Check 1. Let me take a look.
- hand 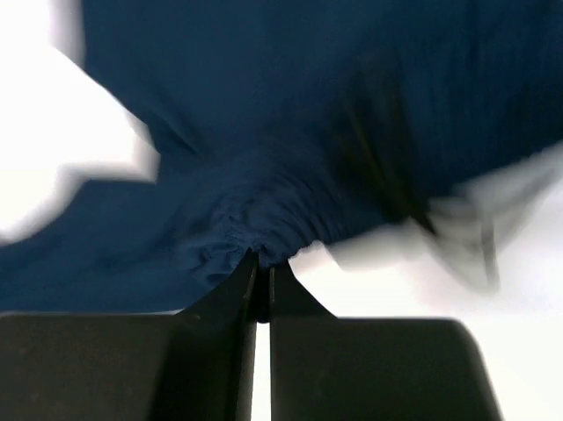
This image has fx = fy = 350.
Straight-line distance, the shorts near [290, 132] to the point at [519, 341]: 25.1 cm.
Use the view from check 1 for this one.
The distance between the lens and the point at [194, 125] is 34.0 cm.
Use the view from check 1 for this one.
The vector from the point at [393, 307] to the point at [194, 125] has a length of 25.7 cm.
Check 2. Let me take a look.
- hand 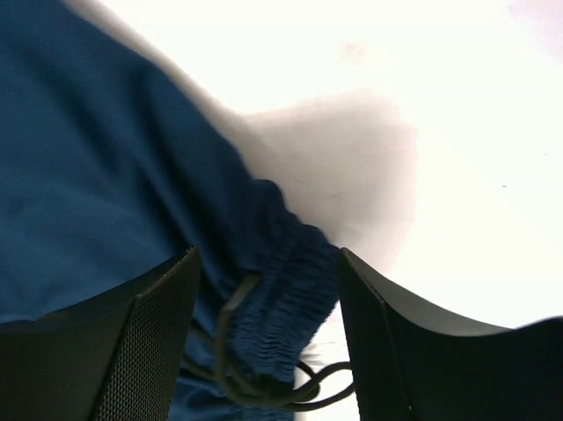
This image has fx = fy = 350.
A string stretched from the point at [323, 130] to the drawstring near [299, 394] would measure 18.8 cm.
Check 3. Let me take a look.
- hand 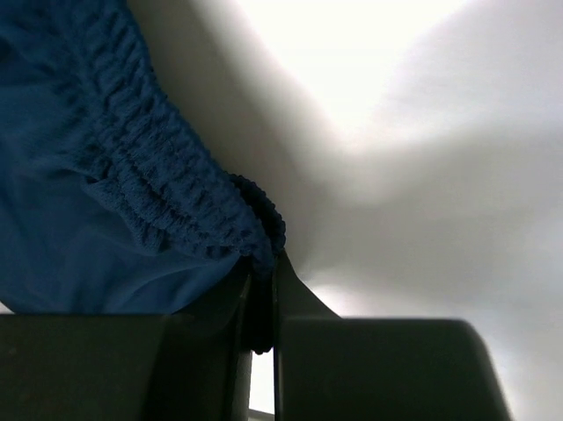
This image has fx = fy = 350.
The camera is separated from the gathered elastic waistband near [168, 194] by 14.6 cm.
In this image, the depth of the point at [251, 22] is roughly 11.6 cm.
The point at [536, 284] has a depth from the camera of 12.9 cm.
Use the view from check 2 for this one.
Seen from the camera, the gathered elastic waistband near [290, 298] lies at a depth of 18.4 cm.
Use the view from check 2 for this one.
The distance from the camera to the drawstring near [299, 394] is 24.4 cm.
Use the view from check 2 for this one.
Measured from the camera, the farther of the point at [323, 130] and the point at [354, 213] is the point at [354, 213].
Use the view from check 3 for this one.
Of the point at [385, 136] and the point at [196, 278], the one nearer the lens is the point at [385, 136].
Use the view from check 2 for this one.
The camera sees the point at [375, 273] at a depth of 11.3 cm.
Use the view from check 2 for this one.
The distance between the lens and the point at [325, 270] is 17.9 cm.
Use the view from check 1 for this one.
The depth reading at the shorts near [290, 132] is 29.6 cm.
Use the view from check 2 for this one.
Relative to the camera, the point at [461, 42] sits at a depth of 13.5 cm.
